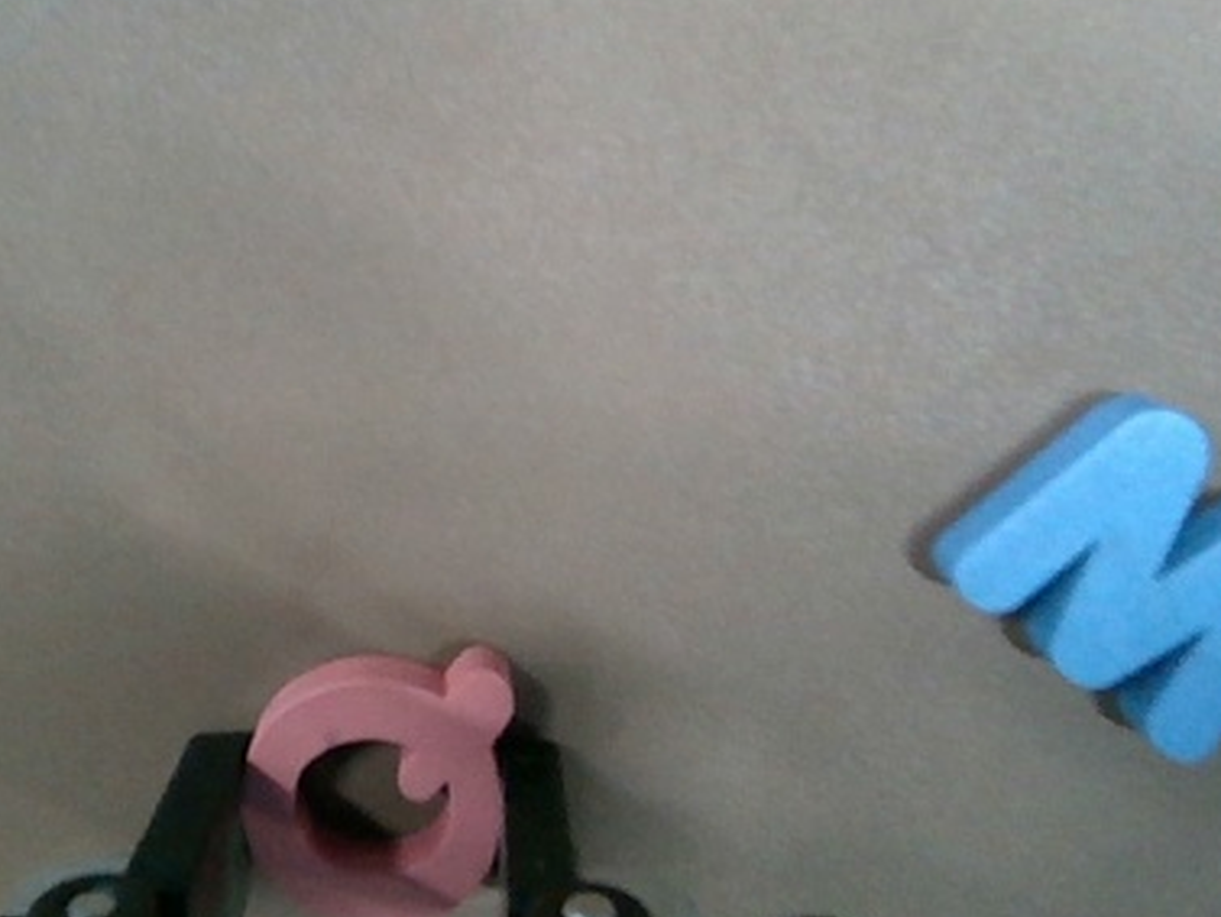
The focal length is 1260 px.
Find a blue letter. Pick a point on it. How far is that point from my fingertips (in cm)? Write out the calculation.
Where the fingertips would meet: at (371, 851), depth ≈ 16.4 cm
Blue letter: at (1157, 597), depth ≈ 14.1 cm
Ahead = object depth - fingertip depth = 14.1 - 16.4 = -2.3 cm
Right of the fingertips ≈ 9.0 cm
Down from the fingertips ≈ -3.7 cm
Total distance = √(ahead² + right² + down²) = √((-2.3)² + 9.0² + (-3.7)²) = 10.0 cm
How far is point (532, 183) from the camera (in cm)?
14.3
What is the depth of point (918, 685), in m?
0.151
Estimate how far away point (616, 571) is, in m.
0.150
